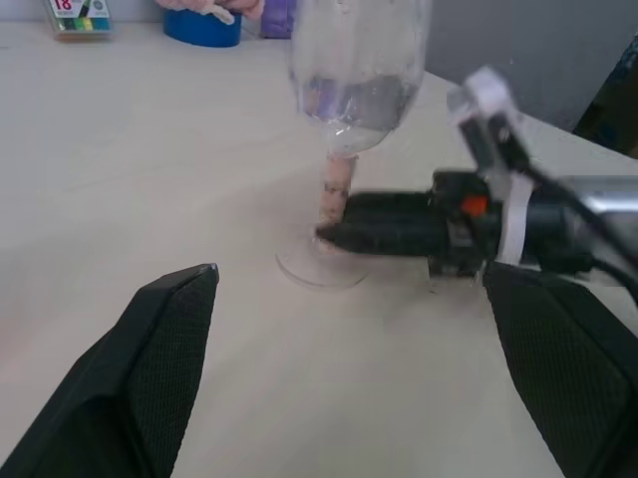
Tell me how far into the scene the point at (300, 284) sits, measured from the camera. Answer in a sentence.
The camera is 0.258 m from the point at (300, 284).
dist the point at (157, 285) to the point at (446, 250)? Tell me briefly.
0.177 m or so.
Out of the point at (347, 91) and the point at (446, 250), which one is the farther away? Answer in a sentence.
I think the point at (446, 250).
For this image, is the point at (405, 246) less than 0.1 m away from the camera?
no
